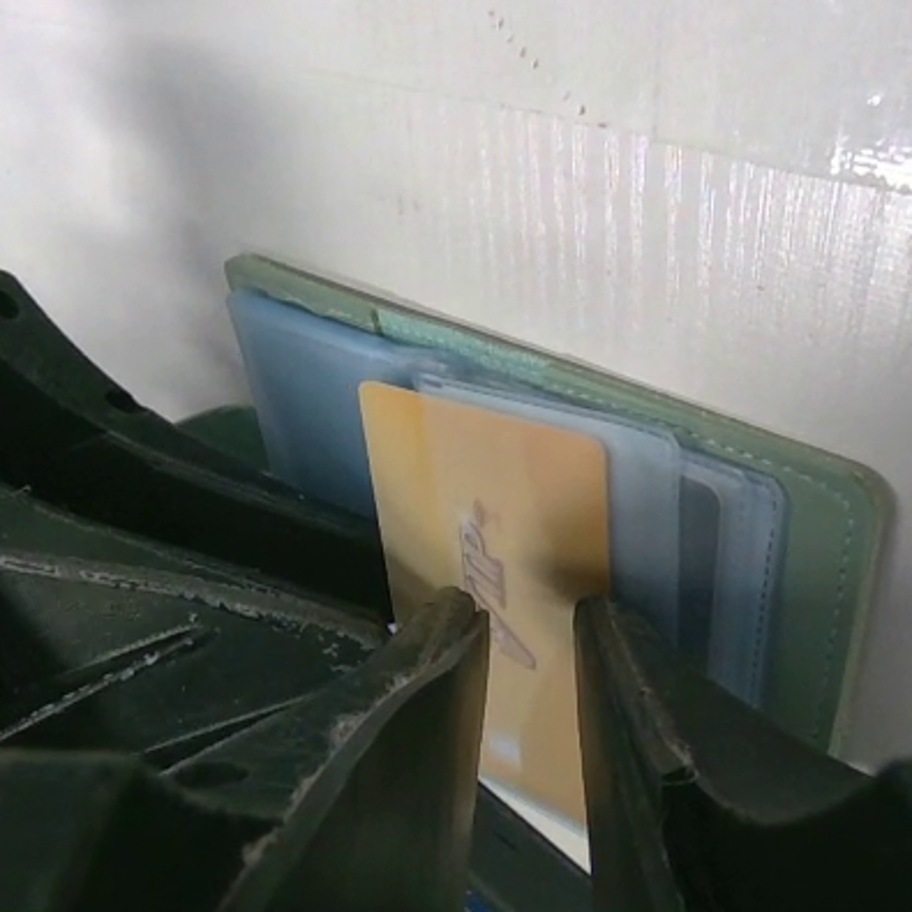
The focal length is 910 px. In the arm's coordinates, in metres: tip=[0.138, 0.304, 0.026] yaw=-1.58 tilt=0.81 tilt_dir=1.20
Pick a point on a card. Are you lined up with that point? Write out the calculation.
Card: at (490, 499)
Going straight down, the gripper lands at: (569, 583)
Offset right in the picture ~ -0.018 m
Offset up in the picture ~ 0.009 m
Picture right, in the arm's axes = (cos(yaw), sin(yaw)) = (cos(-1.58), sin(-1.58)) = (-0.009, -1.000)
Picture up, in the arm's axes = (-sin(yaw), cos(yaw)) = (1.000, -0.009)
Move = offset right * picture right + offset up * picture up = -0.018 * (-0.009, -1.000) + 0.009 * (1.000, -0.009) = (0.009, 0.018) m
Target = tip + move = (0.138, 0.304) + (0.009, 0.018) = (0.147, 0.322) m
Length of the move = sqrt(0.009**2 + 0.018**2) = 0.02012 m
Lined up (within 0.02 m)? 0.02012 >= 0.02, so no
